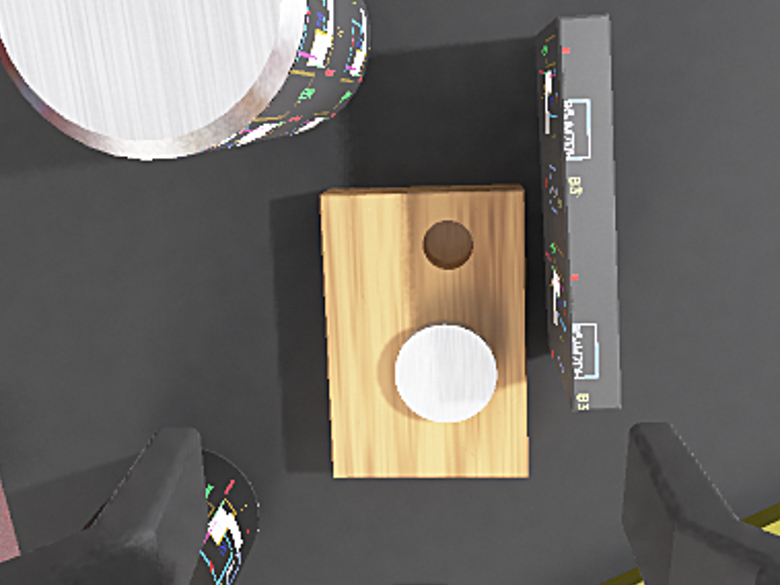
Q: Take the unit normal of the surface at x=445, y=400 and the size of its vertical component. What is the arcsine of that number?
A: 90 deg
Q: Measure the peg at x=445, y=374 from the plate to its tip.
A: 0.006 m
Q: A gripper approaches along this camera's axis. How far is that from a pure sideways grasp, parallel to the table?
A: 75 deg
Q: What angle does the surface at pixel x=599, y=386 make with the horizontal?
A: 0 deg
